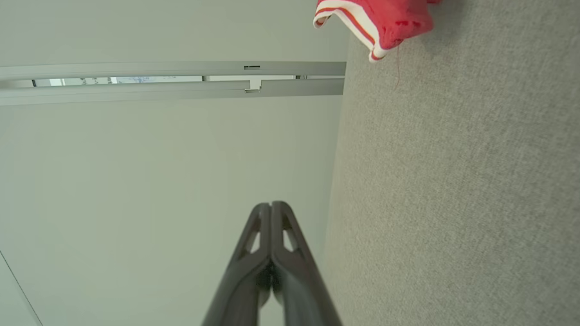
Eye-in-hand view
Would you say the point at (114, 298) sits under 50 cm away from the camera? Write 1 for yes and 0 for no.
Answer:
0
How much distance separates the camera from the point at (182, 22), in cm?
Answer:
65.9 cm
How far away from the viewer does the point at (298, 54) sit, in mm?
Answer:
723 mm
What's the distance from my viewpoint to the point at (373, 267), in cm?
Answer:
32.8 cm
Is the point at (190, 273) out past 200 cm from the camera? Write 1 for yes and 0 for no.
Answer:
0
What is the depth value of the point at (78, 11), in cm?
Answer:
61.7 cm
